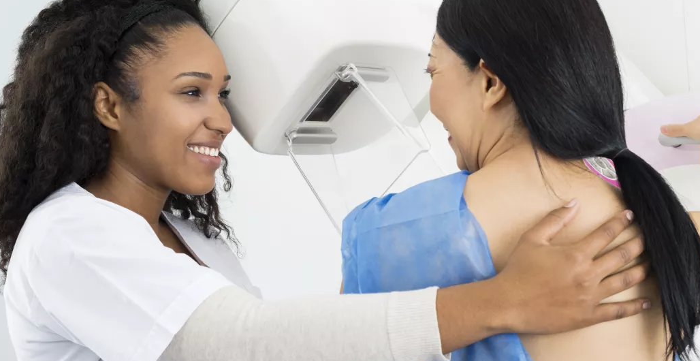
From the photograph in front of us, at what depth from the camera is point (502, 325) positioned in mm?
854

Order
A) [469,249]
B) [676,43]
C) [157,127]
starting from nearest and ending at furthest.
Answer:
[469,249] → [157,127] → [676,43]

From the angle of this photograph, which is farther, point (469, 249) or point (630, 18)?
point (630, 18)

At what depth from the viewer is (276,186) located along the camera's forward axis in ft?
8.97

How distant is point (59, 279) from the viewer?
40.5 inches

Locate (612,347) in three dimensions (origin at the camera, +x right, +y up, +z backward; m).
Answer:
(0.31, -0.20, -0.93)

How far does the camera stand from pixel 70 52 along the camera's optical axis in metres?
1.28

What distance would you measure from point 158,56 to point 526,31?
625 millimetres

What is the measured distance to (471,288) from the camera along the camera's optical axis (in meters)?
0.87

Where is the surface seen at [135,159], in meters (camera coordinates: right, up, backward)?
(-0.35, 0.03, -1.31)

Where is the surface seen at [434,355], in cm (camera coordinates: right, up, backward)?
(9, -20, -88)

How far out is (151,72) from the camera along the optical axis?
1281 mm

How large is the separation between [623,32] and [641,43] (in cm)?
5

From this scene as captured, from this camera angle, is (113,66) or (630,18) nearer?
(113,66)

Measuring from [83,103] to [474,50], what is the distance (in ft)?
2.13

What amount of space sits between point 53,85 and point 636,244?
0.91 meters

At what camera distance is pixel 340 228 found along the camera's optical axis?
1453 millimetres

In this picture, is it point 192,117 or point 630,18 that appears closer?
point 192,117

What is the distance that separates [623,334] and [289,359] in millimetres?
401

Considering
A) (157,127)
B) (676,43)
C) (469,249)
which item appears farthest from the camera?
(676,43)

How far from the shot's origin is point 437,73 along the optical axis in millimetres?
1040

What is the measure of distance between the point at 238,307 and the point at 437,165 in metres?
0.59

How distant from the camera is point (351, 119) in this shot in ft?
4.84
